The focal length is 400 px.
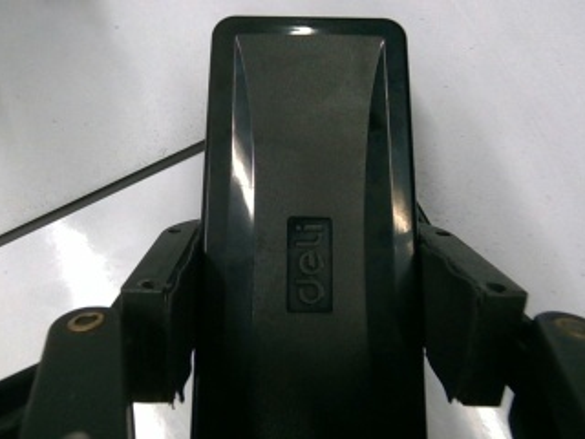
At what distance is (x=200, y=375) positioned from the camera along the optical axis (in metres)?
0.071

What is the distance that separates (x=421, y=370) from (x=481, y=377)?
1.1 cm

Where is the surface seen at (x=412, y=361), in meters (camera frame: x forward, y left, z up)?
(0.073, -0.021, -0.025)

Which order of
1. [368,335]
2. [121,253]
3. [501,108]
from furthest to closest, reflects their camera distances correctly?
[501,108], [121,253], [368,335]

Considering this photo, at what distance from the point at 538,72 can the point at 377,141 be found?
9.8cm

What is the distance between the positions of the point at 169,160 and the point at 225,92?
0.051 meters

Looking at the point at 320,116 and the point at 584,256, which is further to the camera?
the point at 584,256

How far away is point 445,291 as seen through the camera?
2.75 inches

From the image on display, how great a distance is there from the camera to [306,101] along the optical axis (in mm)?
82

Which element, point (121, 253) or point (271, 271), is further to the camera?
point (121, 253)

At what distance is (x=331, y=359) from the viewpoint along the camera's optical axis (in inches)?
2.80

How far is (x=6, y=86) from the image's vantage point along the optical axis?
0.422 feet

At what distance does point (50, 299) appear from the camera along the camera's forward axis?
113 mm

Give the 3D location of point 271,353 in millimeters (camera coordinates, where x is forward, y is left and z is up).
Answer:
(71, 4, -24)

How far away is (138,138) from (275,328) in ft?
0.286

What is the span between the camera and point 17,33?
133 mm

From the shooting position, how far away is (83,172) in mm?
124

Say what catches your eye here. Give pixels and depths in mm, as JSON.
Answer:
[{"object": "glossy black box", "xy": [311, 227], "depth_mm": 76}]
